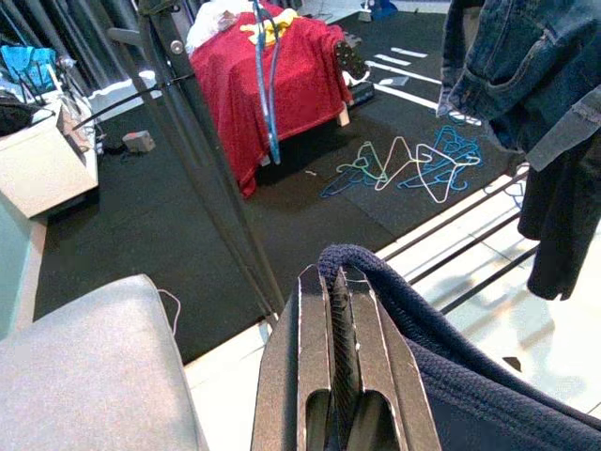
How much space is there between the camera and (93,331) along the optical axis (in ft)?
2.585

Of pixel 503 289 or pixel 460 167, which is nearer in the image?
pixel 503 289

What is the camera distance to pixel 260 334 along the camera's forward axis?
1.118m

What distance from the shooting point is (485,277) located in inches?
42.62

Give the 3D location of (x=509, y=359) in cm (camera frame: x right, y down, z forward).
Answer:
(48.4, 32.2, 90.4)

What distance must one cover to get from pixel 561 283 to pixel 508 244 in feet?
1.201

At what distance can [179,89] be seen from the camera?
1.166ft

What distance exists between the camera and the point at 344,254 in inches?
3.85

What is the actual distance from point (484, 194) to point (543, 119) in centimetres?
85.5

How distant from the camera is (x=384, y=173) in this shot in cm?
154.7

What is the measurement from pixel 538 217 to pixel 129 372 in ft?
2.892

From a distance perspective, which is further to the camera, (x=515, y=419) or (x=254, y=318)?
(x=254, y=318)

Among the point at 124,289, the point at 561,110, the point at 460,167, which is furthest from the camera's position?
the point at 460,167

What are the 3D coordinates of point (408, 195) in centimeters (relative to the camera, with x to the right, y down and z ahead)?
(37.6, -10.9, 141.5)

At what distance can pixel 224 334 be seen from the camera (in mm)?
1139

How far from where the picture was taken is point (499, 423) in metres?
0.091

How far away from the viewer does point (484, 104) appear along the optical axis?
1.861 feet

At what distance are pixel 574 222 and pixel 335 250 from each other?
2.439 ft

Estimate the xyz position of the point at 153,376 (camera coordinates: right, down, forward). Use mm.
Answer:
(-279, 274, 682)

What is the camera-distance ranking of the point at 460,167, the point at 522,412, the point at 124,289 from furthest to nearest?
the point at 460,167, the point at 124,289, the point at 522,412

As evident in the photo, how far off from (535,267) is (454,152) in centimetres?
82.0

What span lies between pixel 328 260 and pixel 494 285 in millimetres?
1114

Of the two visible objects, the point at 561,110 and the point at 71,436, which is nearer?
the point at 561,110
